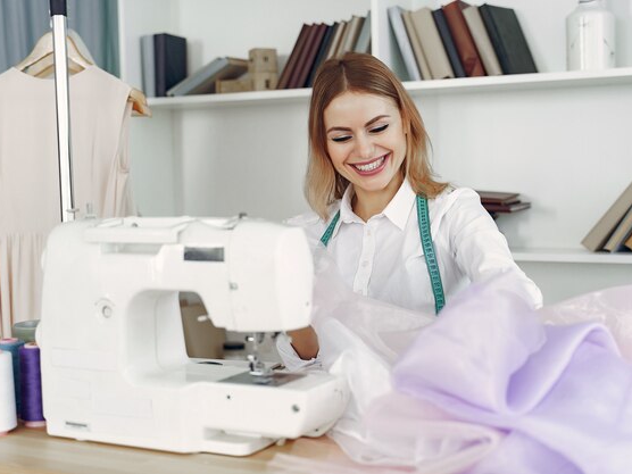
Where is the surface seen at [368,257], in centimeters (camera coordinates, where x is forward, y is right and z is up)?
(230, 13, -5)

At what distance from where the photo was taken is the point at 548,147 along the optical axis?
313cm

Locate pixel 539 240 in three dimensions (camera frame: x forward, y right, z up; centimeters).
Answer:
(315, 76, -1)

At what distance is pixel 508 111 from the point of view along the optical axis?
319 centimetres

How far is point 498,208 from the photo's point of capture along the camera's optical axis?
301 centimetres

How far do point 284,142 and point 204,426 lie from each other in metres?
2.28

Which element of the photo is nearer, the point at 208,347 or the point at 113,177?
the point at 113,177

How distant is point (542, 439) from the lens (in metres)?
1.14

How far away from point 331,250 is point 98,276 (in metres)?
0.95

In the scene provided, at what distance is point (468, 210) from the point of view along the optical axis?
84.9 inches

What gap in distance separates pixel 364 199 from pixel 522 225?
100 cm

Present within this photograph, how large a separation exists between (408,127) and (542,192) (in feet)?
3.42

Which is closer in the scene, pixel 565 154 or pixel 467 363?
pixel 467 363

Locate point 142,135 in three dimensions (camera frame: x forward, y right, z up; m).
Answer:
(3.62, -0.68, 0.40)

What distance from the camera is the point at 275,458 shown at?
132 cm

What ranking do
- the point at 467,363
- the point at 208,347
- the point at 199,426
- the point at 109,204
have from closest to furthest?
the point at 467,363
the point at 199,426
the point at 109,204
the point at 208,347

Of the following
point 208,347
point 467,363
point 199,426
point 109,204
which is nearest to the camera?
point 467,363

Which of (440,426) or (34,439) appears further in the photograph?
(34,439)

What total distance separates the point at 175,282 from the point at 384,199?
997 mm

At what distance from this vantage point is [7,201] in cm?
274

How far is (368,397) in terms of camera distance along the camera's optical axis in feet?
4.50

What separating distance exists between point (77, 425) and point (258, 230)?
0.45m

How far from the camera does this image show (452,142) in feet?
10.7
